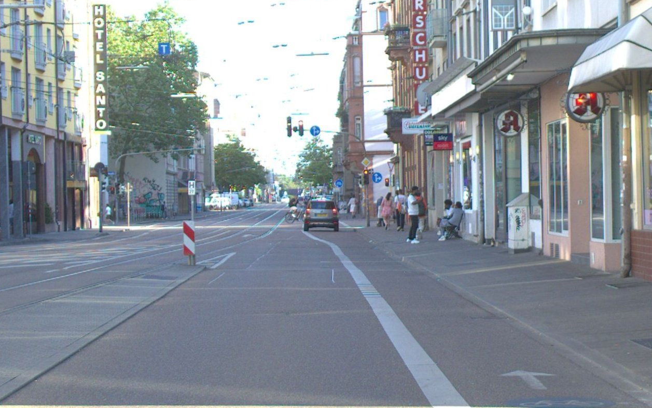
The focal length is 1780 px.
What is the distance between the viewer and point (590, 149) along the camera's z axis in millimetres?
32886

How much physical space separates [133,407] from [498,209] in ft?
123

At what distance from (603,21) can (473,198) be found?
92.7 ft

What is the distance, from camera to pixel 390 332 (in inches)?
767

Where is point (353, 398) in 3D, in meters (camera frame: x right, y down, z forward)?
(0.20, 1.42, 13.05)

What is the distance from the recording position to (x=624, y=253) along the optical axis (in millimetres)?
29123

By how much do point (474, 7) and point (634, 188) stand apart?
28.8 metres

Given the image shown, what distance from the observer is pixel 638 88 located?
2632 cm

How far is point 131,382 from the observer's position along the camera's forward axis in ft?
47.4

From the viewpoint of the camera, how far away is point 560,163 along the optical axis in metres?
36.7

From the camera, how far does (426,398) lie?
1303cm

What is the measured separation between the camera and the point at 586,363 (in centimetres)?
1579

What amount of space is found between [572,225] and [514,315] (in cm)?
1319

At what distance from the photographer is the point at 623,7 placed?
93.3ft

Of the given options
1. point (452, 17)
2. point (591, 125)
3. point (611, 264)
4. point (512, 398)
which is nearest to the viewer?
point (512, 398)

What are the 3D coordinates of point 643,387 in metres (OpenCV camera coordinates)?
(2.44, 1.40, 13.60)

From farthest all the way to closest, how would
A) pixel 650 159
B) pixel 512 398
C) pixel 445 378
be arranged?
pixel 650 159, pixel 445 378, pixel 512 398

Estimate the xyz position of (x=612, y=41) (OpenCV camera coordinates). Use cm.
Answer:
(432, -243, 2675)

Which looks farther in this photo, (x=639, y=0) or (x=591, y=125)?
(x=591, y=125)

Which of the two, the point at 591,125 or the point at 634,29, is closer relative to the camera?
the point at 634,29

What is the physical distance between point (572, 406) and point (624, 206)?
17103 mm

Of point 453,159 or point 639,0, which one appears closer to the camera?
point 639,0

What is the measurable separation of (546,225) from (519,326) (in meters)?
19.1
